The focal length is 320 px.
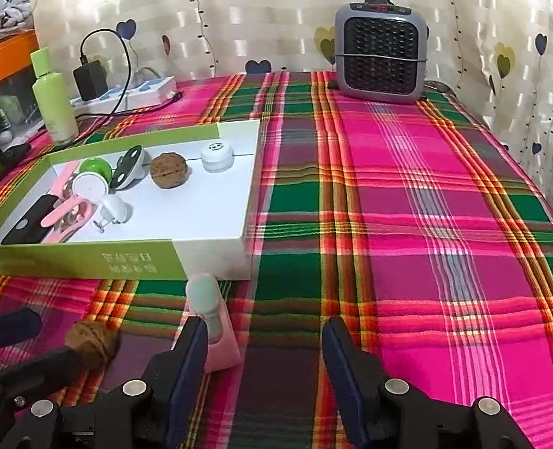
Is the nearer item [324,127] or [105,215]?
[105,215]

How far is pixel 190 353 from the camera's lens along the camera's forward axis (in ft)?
0.30

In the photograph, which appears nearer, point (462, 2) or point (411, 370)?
point (411, 370)

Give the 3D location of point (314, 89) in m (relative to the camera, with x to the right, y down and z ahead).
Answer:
(0.056, -0.197, 0.437)

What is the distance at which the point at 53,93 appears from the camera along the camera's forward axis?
346 millimetres

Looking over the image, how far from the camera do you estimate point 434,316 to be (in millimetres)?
154

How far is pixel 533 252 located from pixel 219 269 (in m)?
0.22

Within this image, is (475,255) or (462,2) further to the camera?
(462,2)

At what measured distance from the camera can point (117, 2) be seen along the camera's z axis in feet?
1.54

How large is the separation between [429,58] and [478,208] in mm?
455

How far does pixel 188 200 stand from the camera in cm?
24.6

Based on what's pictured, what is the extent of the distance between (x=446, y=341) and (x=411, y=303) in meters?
0.03

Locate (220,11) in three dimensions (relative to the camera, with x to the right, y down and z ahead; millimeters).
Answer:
(-93, -379, 471)

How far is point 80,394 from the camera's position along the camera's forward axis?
5.12 inches

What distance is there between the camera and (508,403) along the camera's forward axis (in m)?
0.11

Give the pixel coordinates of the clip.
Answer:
(211, 320)

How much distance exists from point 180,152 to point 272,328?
0.637ft

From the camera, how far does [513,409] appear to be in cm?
10.6
